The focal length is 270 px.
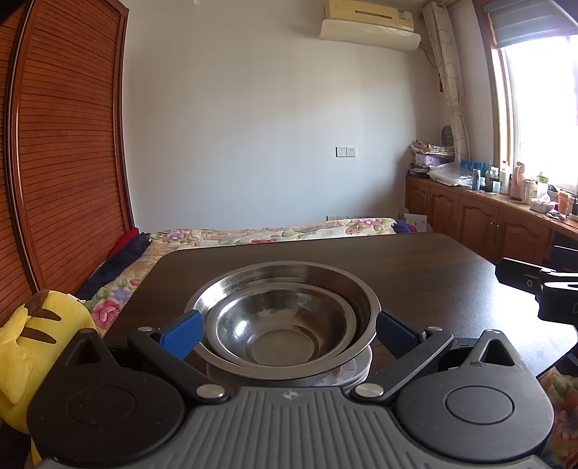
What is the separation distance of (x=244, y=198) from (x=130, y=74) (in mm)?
1563

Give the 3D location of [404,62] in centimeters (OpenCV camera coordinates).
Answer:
(101.0, -168.3, 181.3)

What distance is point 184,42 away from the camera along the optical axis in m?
1.595

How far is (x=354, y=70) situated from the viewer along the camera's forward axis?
6.018ft

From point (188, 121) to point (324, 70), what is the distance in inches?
46.41

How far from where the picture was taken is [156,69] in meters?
1.646

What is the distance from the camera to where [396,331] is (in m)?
0.115

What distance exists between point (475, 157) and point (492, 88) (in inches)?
23.37

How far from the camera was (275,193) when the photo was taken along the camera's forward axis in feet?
7.095

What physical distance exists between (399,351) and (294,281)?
0.166 m

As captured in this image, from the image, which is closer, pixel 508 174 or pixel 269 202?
pixel 508 174

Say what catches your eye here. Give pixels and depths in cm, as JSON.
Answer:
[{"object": "dark wood table", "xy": [415, 267], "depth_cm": 44.4}, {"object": "large steel bowl", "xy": [289, 285], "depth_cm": 25.9}]

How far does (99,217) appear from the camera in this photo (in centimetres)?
92.7

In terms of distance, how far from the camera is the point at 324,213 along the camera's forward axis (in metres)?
2.265

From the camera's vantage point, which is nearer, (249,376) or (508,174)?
(249,376)

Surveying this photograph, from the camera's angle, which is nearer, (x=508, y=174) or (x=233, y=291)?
(x=233, y=291)

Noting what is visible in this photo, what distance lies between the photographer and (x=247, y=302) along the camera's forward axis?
9.85 inches

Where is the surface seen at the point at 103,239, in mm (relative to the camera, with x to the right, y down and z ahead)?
(-808, -49, 954)
